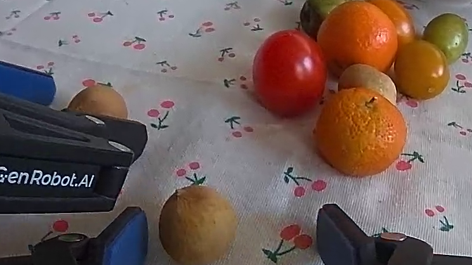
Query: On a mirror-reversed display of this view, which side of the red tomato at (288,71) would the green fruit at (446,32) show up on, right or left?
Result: left
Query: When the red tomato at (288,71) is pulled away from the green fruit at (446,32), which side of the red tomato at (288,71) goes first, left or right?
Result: left
